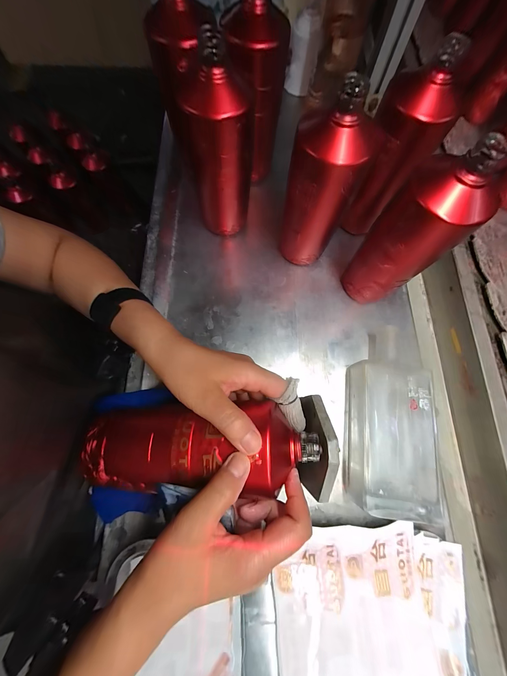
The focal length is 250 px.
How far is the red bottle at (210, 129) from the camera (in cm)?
32.3
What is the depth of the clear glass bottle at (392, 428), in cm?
31.8
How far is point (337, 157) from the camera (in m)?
0.28
